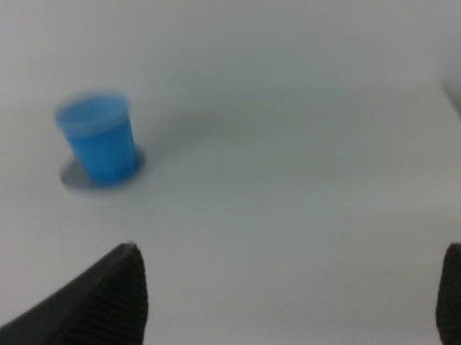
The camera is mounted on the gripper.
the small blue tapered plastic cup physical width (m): 0.059
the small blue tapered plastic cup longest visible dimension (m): 0.095
